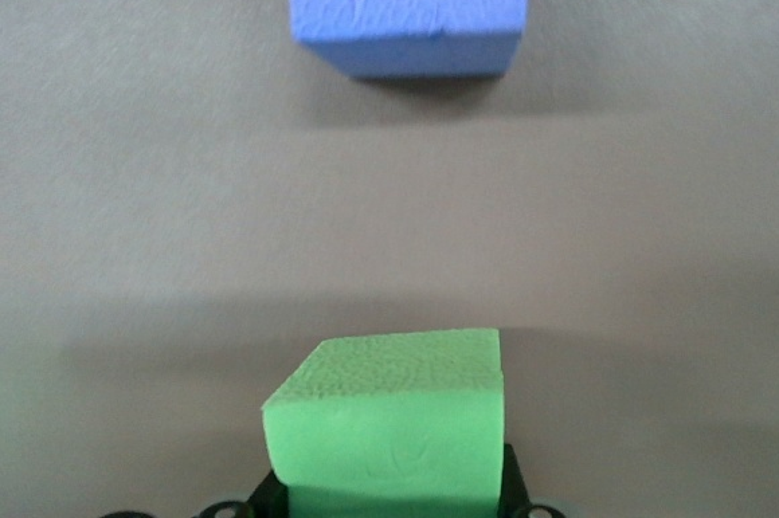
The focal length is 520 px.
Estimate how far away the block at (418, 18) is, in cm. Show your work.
True span ≈ 5.6 cm
Opposite edges: (290, 18), (525, 18)
Span in the image = 525 - 290 = 235 px
Distance from the camera = focal length × true span / span in the image = 520 × 5.6 / 235 = 12.4 cm
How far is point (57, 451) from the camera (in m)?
0.231
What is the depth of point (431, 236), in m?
0.195
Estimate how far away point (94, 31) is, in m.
0.186
